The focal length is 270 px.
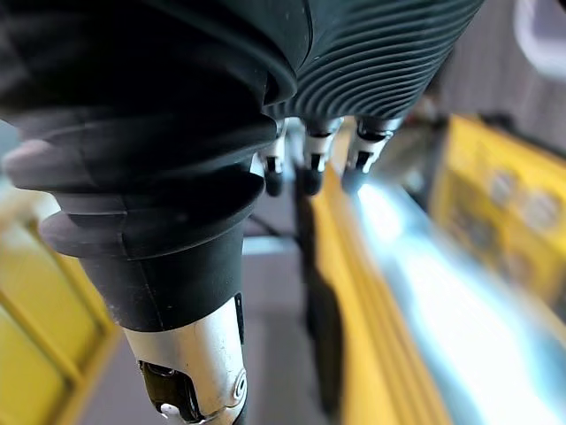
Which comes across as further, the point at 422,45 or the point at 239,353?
the point at 239,353

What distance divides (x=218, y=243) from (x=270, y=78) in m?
0.040

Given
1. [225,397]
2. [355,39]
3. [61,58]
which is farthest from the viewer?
[225,397]

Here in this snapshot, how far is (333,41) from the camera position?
0.061 meters

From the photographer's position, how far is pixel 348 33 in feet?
0.198

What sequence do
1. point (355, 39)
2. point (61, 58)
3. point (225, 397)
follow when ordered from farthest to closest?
1. point (225, 397)
2. point (355, 39)
3. point (61, 58)

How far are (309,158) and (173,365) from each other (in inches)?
5.15

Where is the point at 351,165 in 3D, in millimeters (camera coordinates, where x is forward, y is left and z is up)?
(161, -46, 35)

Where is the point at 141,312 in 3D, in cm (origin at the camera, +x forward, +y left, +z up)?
(7.0, 3.5, -2.4)

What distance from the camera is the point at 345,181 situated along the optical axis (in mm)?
180

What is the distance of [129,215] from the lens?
0.057 metres

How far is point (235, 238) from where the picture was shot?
71 millimetres

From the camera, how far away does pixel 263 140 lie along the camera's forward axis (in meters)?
0.062

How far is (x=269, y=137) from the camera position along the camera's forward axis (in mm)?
63

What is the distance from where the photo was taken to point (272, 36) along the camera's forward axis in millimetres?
49

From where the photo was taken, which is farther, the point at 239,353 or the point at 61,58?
the point at 239,353

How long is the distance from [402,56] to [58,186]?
0.085 m

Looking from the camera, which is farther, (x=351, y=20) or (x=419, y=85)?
(x=419, y=85)

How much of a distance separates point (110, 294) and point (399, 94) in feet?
0.326

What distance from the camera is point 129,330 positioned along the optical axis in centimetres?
7.4

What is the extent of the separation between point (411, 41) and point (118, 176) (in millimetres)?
74

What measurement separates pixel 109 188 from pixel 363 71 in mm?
69

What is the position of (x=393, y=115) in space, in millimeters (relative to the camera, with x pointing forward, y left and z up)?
(94, -41, 38)
